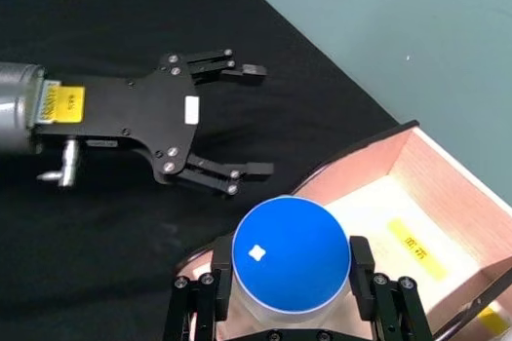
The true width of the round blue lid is two inches.
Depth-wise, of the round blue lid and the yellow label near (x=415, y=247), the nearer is the round blue lid.
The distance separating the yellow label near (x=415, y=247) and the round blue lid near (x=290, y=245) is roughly six inches.
